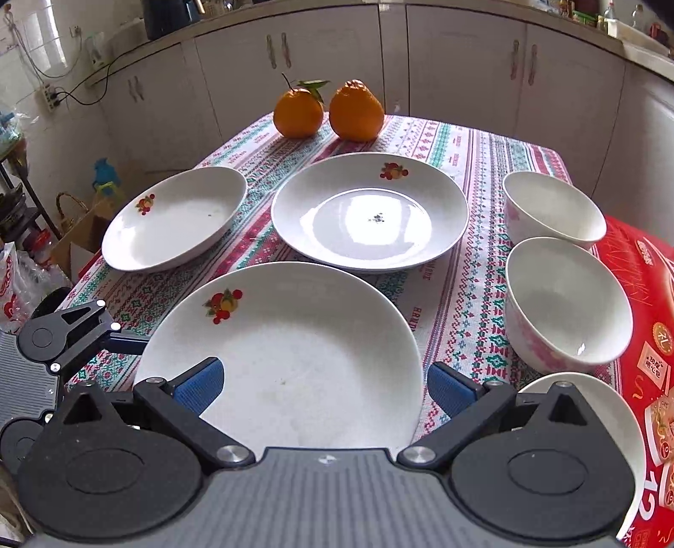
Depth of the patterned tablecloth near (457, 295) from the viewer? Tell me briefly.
Around 9.5in.

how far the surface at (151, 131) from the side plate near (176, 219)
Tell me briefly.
Estimated: 57.5in.

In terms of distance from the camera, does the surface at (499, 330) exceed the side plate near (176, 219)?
no

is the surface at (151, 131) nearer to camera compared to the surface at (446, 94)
no

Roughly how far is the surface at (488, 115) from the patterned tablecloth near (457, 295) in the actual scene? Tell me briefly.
I get 37.2in.

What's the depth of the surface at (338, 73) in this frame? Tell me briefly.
37.4in or so.

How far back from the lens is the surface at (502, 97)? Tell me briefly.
Close to 32.1in.

